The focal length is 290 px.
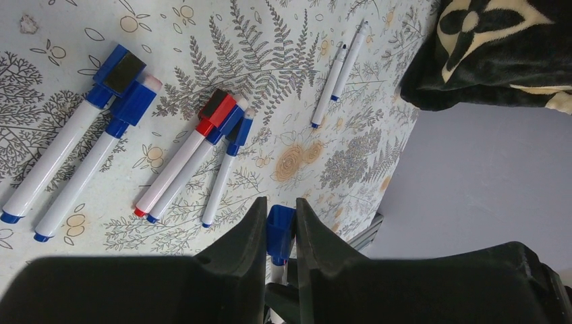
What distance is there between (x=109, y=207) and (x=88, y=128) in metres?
0.06

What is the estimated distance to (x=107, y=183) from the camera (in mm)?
180

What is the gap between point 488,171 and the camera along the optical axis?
22.08 inches

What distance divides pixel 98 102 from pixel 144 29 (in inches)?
1.84

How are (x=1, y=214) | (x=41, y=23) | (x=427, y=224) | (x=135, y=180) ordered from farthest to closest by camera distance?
(x=427, y=224)
(x=135, y=180)
(x=1, y=214)
(x=41, y=23)

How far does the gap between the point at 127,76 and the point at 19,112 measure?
0.164ft

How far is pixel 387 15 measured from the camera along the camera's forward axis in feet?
1.07

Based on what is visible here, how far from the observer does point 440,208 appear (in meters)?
0.64

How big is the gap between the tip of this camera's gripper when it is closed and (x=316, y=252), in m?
0.07

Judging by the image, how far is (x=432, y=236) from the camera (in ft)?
2.19

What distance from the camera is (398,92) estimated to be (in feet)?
1.47

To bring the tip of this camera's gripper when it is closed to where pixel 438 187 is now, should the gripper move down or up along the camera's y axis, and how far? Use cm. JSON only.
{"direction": "down", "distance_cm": 3.1}

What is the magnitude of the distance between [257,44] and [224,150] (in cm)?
8.7

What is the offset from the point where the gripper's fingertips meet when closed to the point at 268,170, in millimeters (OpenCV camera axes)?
(-18, -14, 147)

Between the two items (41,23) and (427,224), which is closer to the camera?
(41,23)

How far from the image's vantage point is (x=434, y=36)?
1.418ft

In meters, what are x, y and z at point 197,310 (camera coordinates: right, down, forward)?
(-0.012, 0.019, 0.037)

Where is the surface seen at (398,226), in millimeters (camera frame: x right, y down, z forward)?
(276, 152, 720)

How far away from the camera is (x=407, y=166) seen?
66.5 centimetres

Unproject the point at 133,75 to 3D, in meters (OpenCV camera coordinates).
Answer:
(-0.081, -0.047, 0.151)

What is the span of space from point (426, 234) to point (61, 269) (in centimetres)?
75.0

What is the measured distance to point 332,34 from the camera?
0.27m

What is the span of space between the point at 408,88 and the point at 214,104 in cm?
35.1

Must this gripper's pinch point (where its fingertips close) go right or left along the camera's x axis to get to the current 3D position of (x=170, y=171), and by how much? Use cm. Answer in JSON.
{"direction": "left", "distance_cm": 7.9}

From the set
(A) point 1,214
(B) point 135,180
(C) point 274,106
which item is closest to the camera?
(A) point 1,214

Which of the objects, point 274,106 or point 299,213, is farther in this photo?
point 274,106

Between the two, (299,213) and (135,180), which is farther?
(135,180)
